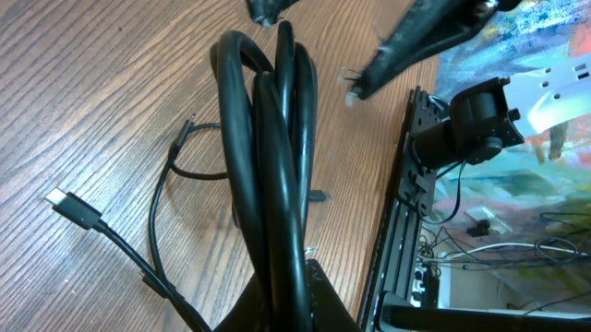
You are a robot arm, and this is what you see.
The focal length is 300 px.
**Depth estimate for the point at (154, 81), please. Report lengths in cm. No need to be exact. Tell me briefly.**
Close to 32 centimetres.

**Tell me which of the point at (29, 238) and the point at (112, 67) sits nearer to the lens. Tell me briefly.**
The point at (29, 238), by the look of it.

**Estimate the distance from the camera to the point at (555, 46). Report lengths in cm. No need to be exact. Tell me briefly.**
Depth: 79 centimetres.

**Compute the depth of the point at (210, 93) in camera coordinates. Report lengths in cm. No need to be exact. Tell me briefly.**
Close to 35 centimetres.

